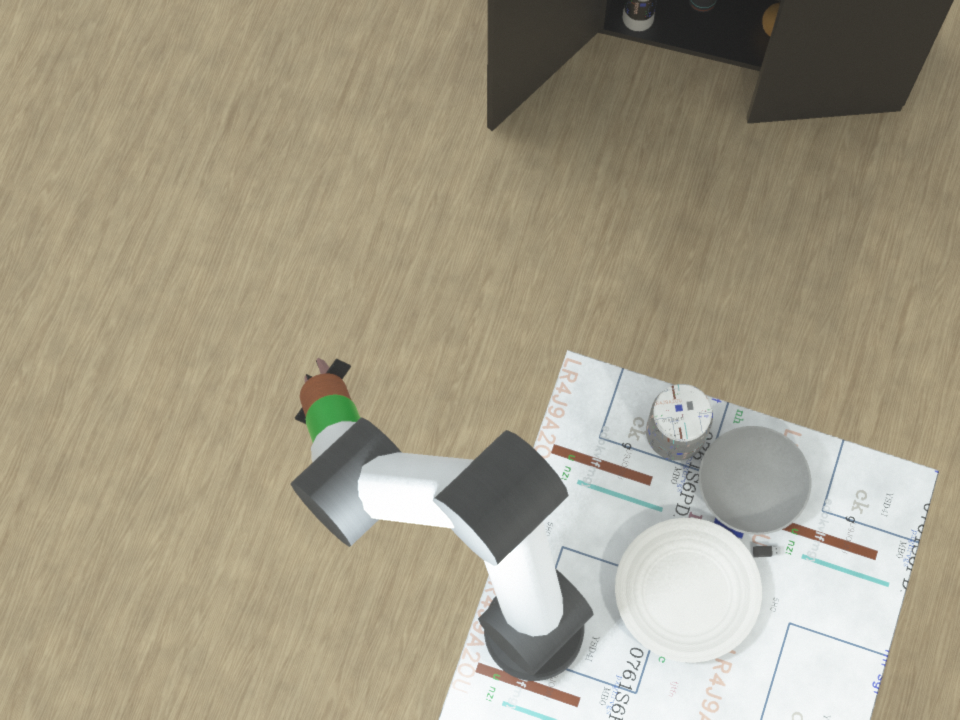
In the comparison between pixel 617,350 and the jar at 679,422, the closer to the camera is the jar at 679,422.
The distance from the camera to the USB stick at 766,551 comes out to 2.62 m.
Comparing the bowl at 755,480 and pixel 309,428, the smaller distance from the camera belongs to pixel 309,428.
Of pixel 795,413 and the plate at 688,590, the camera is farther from pixel 795,413.
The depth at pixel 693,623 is 2.60 m.
